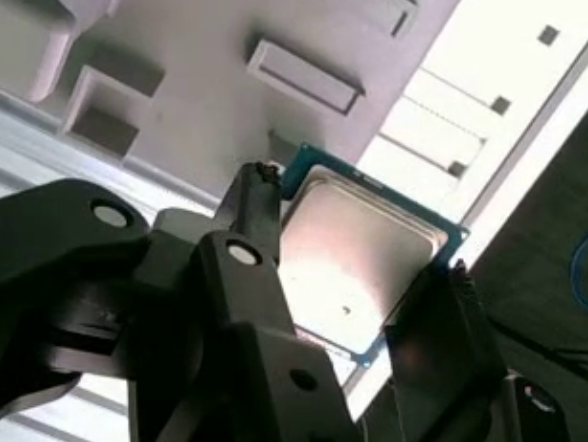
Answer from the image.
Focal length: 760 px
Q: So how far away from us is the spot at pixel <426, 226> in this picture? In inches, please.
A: 6.1
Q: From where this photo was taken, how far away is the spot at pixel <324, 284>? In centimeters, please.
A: 15.7
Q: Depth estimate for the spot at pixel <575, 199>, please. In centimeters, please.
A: 133.6
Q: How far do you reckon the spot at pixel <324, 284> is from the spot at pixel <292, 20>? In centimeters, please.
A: 24.0
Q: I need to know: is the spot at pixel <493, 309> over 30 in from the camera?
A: yes
